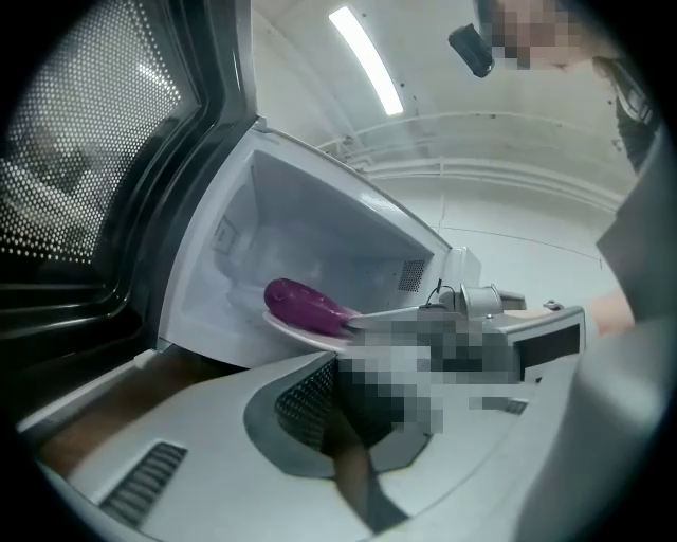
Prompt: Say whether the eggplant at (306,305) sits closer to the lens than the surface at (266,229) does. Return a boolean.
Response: true

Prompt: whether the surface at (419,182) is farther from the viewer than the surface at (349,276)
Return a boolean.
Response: true

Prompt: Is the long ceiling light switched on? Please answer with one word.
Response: Yes

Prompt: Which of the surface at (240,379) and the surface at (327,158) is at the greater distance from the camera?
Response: the surface at (327,158)

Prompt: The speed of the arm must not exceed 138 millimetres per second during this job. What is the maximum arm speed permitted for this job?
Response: The maximum permitted arm speed is 138 millimetres per second.

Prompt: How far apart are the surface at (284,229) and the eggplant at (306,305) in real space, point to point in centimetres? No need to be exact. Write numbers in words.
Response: twenty-seven centimetres

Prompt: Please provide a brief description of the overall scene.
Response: A wide-angle view shows an open microwave-like appliance with a pale interior, in which a purple, eggplant-like object rests on a light-coloured plate. Grey and white gripper parts occupy the foreground, and some areas of the image are pixelated. A person is partly visible at the upper right, beneath a pale ceiling with a long light.

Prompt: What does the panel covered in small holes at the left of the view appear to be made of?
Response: It appears to be made of perforated metal.

